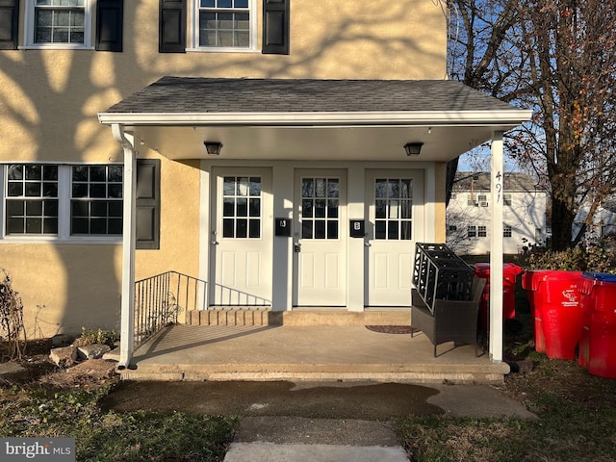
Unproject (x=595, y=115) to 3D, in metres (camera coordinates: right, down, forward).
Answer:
(4.93, -1.97, 7.51)

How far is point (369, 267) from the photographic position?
679cm

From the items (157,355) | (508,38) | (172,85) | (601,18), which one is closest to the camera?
(157,355)

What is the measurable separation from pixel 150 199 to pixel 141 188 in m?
0.22

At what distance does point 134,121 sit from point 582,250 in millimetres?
7806

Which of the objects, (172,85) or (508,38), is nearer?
(172,85)

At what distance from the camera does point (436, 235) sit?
6.74 m

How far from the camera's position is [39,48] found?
6.62 metres

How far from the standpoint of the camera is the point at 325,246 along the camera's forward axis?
682 centimetres

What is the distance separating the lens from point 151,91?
5512mm

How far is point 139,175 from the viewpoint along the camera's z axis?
6.61 metres

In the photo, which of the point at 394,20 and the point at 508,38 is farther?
the point at 508,38

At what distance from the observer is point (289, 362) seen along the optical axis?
4.75 meters

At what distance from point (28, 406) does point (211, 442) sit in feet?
6.23

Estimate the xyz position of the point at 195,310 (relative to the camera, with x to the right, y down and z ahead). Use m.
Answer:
(-1.68, 1.19, 6.55)

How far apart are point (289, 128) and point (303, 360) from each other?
2.57m

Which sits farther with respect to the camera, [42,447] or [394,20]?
[394,20]

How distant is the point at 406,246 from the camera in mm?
6836

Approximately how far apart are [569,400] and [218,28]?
22.2 ft

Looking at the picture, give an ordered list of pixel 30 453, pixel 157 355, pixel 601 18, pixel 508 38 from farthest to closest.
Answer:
pixel 508 38, pixel 601 18, pixel 157 355, pixel 30 453

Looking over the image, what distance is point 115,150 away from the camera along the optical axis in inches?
261

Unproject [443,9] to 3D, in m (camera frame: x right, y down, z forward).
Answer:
(2.12, -3.47, 6.85)

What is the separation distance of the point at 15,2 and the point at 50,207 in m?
3.12
